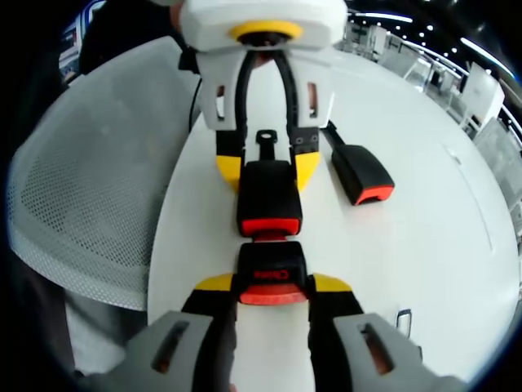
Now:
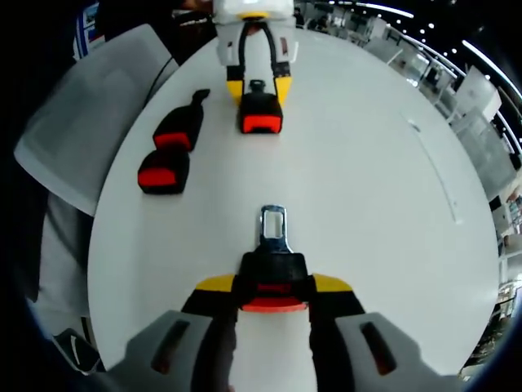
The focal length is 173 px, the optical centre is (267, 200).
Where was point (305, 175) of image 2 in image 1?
[408, 250]
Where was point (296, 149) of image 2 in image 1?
[396, 219]
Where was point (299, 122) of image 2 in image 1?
hidden
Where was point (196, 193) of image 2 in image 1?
hidden
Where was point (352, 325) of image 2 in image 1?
on the gripper
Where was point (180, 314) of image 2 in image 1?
on the gripper
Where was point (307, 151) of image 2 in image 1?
[404, 219]
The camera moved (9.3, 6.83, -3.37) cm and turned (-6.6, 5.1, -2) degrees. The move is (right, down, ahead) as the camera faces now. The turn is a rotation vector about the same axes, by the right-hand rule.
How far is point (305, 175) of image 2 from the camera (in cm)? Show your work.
Same point in image 1: (408, 250)
Lens distortion: too large to triangulate
Depth by eye ~ 18.3 cm
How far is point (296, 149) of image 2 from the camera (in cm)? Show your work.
Same point in image 1: (396, 219)
Lens distortion: too large to triangulate
Depth by eye ~ 19.9 cm
